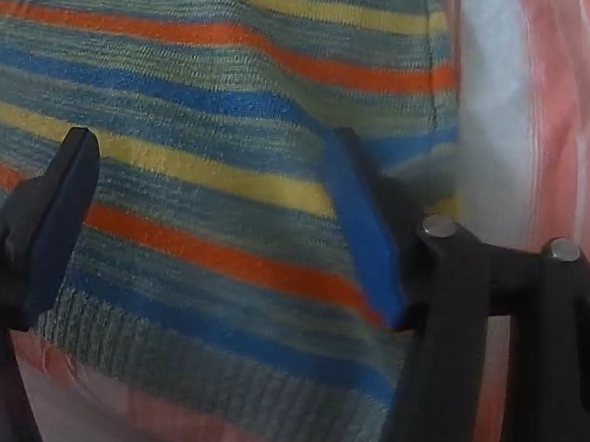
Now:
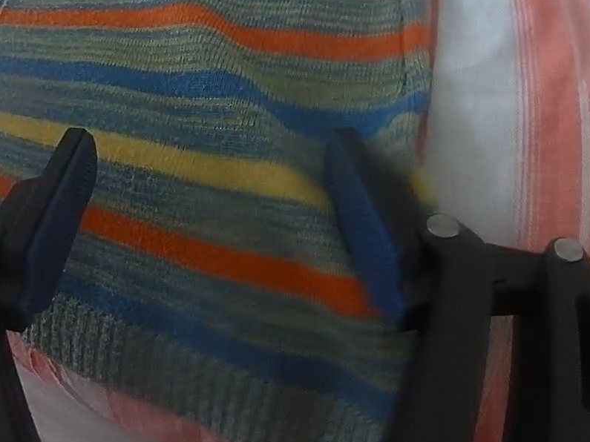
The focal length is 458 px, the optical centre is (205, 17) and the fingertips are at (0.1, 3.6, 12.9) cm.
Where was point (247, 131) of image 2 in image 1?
[291, 152]
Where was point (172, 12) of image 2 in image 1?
[216, 31]
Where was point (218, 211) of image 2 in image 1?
[263, 226]
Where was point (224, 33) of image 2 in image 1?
[269, 56]
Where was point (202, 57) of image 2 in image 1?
[248, 78]
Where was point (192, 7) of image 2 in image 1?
[236, 28]
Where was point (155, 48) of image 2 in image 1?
[199, 65]
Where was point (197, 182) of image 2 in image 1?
[242, 196]
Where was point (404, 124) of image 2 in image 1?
[434, 156]
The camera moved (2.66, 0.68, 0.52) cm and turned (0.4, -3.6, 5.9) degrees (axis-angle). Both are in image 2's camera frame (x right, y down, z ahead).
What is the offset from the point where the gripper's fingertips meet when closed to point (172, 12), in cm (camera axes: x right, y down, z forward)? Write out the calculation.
In image 1: (216, 31)
Lens distortion: small
Corrected for the turn = (216, 31) rotated by (-0.4, 3.6, -5.9) degrees = (246, 32)
Disparity in x = 246 - 172 = 74 px
Pixels from centre = 246 - 205 = 41 px
Depth = (focal length * move right - pixels from centre * move ahead) / disparity = (458 * 2.66 - 41 * 0.52) / 74 = (1218.28 - 21.32) / 74 = 1196.96 / 74 = 16.2 cm
Right of the camera = (x - centre x) * depth / focal length = (172 - 205) * 16.2 / 458 = -1.2 cm
Down from the camera = (y - centre y) * depth / focal length = (12 - 17) * 16.2 / 458 = -0.2 cm
Offset = (right, down, depth) - fingertips = (-1.2, -0.2, 16.2) - (0.1, 3.6, 12.9) = (-1.3, -3.8, 3.3) cm
Between the fingers? no
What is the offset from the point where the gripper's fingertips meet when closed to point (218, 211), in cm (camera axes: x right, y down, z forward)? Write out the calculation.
In image 1: (263, 226)
Lens distortion: noticeable, but triangulation still works here
Corrected for the turn = (263, 226) rotated by (-0.4, 3.6, -5.9) degrees = (314, 224)
Disparity in x = 314 - 218 = 96 px
Pixels from centre = 314 - 205 = 109 px
Depth = (focal length * move right - pixels from centre * move ahead) / disparity = (458 * 2.66 - 109 * 0.52) / 96 = (1218.28 - 56.68) / 96 = 1161.6 / 96 = 12.1 cm
Right of the camera ≈ 0.4 cm
Down from the camera ≈ 5.5 cm
Offset = (right, down, depth) - fingertips = (0.4, 5.5, 12.1) - (0.1, 3.6, 12.9) = (0.3, 1.9, -0.8) cm
Between the fingers? maybe
